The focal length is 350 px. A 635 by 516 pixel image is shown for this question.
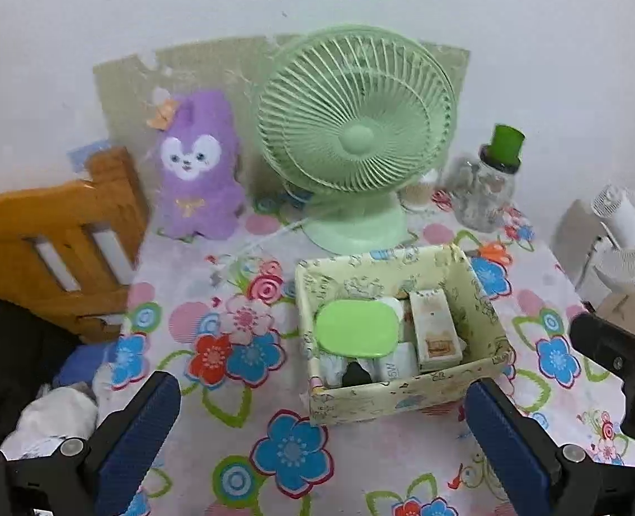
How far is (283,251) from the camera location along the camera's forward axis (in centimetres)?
51.6

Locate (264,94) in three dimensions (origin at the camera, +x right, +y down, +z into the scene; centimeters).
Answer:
(-5.3, -16.4, 31.6)

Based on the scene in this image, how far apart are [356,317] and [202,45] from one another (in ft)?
1.412

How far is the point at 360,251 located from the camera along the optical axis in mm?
509

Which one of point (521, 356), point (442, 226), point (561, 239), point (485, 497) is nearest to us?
point (485, 497)

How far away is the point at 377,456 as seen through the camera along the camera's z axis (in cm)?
31.0

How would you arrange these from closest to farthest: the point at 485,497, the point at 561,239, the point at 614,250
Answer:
the point at 485,497
the point at 614,250
the point at 561,239

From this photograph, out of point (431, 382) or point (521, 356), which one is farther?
point (521, 356)

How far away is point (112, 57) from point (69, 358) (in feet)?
2.223

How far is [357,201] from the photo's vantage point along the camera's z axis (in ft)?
1.715

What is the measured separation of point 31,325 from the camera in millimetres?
622

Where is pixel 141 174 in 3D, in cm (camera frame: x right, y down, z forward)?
(-30.7, -15.0, 53.4)

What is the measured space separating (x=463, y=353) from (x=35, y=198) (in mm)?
726

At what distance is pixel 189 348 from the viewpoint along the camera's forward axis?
396mm

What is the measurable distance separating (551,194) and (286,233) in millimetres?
681

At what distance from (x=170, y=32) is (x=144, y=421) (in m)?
0.504

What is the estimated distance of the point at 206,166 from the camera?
18.10 inches

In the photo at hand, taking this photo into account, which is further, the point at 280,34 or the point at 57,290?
the point at 57,290

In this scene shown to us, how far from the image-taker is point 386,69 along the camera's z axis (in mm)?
278

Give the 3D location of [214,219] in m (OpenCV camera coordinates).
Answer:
(-0.155, -0.059, 0.500)

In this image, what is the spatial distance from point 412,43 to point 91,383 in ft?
2.622

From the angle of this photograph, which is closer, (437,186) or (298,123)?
(298,123)

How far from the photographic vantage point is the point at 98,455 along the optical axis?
0.197ft
